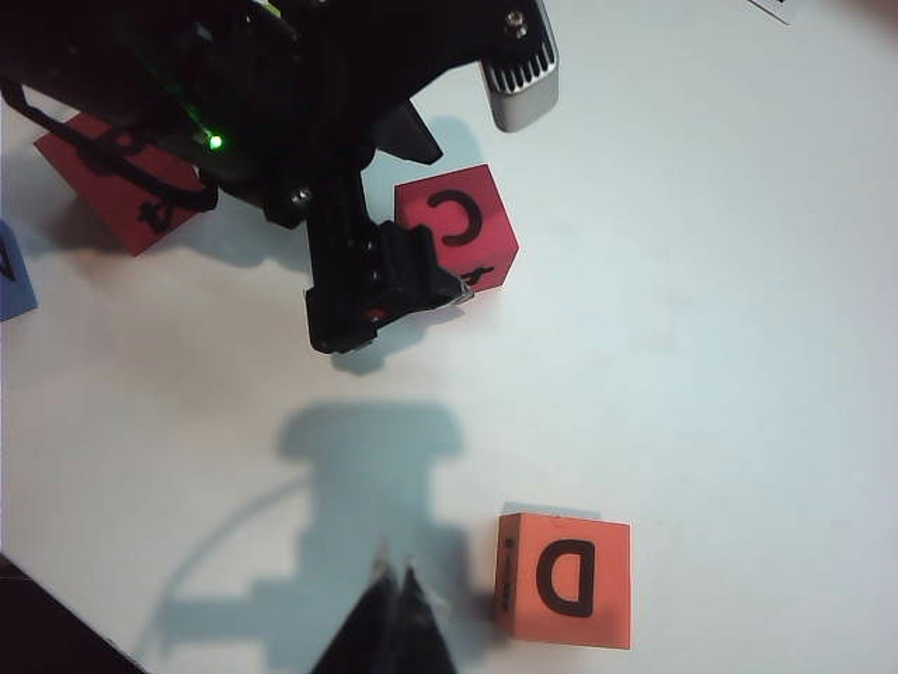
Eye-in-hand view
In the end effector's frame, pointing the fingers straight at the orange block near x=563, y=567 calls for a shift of 5.2 centimeters right and 14.9 centimeters down.
